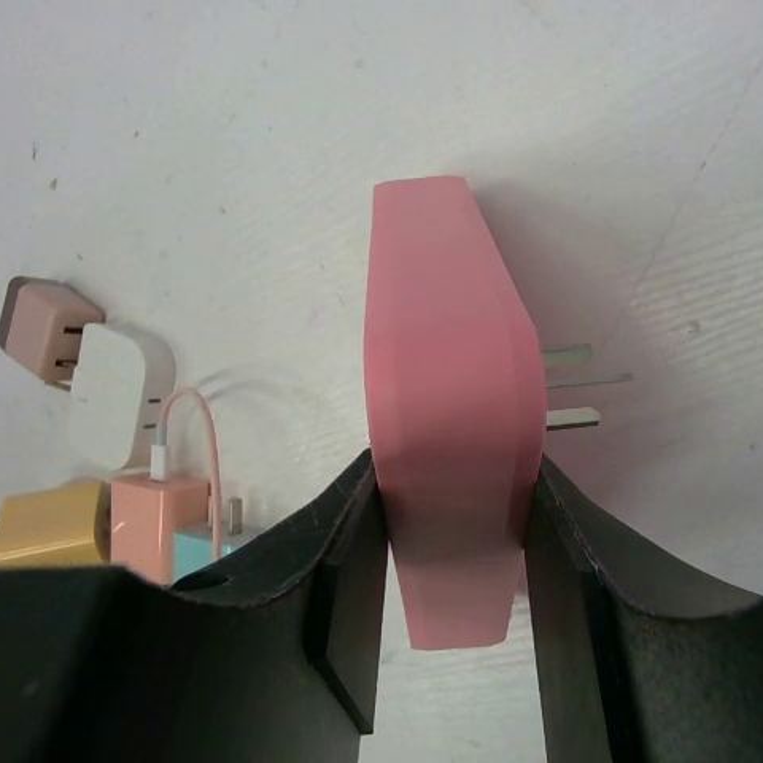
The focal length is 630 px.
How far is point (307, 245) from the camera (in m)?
0.26
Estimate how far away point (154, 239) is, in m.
0.30
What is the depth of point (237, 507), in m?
0.28
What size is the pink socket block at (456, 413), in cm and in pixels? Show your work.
True span ~ 14.3 cm
Edge pixels: (440, 177), (473, 646)
Span in pixels = sqrt((473 - 440)**2 + (646 - 177)**2) = 470 px
